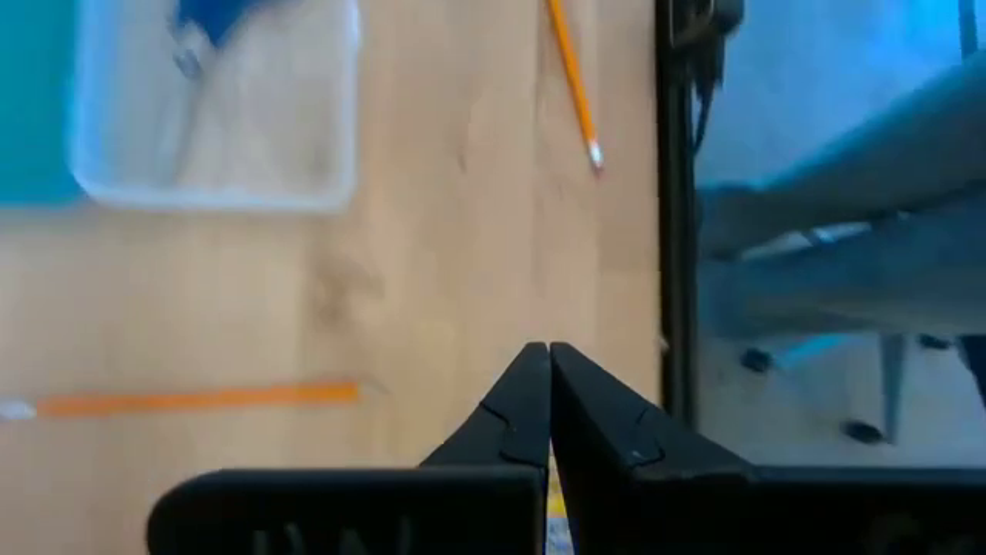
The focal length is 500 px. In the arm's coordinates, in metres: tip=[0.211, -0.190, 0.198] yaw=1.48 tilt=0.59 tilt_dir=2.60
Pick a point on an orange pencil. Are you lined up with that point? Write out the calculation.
Orange pencil: pixel (194, 400)
Spot straight below the gripper: (420, 372)
Gap right in the picture ≈ -0.123 m
Gap up in the picture ≈ -0.016 m
Picture right, in the arm's axes = (cos(yaw), sin(yaw)) = (cos(1.48), sin(1.48)) = (0.091, 0.996)
Picture up, in the arm's axes = (-sin(yaw), cos(yaw)) = (-0.996, 0.091)
Move = gap right × picture right + gap up × picture up = -0.123 × (0.091, 0.996) + (-0.016) × (-0.996, 0.091) = (0.005, -0.124) m
Target = tip + move = (0.211, -0.190) + (0.005, -0.124) = (0.216, -0.314) m
Length of the move = √(0.005² + (-0.124)²) = 0.124 m
Lined up (within 0.02 m)? 0.124 ≥ 0.02, so no
